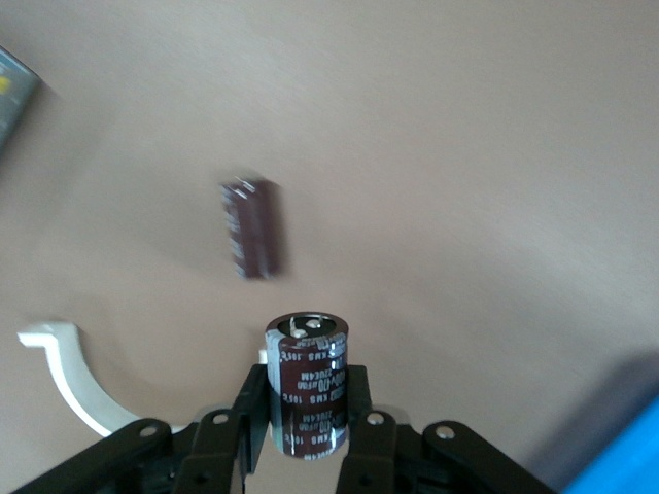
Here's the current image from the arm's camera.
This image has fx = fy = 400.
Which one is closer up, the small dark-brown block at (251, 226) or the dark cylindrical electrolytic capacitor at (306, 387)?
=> The dark cylindrical electrolytic capacitor is the nearer one.
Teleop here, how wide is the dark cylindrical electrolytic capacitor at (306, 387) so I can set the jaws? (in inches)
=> I'd say 1.1in.
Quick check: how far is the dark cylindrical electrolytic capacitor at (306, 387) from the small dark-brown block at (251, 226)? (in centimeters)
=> Just about 13.3cm.
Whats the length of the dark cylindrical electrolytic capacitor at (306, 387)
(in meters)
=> Looks like 0.054m.
